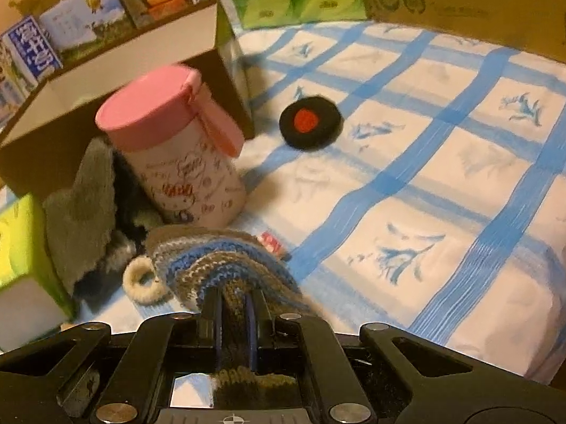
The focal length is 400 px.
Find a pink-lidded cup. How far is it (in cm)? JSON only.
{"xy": [179, 141], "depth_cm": 30.9}
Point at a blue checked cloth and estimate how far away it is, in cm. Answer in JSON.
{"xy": [466, 208], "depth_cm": 27.3}
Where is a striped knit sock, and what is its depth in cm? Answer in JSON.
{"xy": [194, 261], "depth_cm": 14.1}
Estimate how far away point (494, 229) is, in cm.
24.8
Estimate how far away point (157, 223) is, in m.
0.34
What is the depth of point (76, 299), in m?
0.37
